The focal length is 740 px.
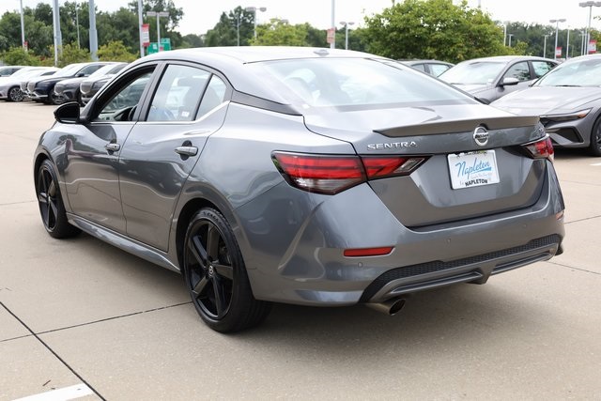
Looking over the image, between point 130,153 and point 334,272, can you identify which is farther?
point 130,153

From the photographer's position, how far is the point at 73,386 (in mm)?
3379

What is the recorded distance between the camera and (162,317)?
14.0ft

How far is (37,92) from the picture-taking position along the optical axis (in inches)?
1048

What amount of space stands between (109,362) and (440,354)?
164 centimetres

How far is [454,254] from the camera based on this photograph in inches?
139

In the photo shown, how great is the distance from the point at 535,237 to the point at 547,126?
24.2 feet

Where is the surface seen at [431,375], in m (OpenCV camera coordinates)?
(0.61, 0.81, 3.45)

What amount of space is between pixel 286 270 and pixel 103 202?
6.70 feet

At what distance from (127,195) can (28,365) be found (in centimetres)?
137

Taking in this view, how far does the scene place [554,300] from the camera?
14.8 feet

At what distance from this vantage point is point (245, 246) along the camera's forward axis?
11.9 ft

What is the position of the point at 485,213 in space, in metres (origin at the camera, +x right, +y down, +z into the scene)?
(0.92, 0.07, 3.68)

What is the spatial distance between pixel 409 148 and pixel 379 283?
0.63m

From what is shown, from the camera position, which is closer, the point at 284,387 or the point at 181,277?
the point at 284,387

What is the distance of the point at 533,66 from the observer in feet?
50.8

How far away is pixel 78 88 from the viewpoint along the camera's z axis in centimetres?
2467

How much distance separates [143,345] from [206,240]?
641mm

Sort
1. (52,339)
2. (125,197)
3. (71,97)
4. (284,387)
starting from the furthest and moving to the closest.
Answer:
(71,97)
(125,197)
(52,339)
(284,387)

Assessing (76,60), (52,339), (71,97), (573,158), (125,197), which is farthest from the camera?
(76,60)

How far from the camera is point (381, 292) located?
340 cm

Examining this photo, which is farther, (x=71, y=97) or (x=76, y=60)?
(x=76, y=60)

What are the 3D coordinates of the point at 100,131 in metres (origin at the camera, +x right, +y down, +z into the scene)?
(-1.38, -0.47, 5.11)
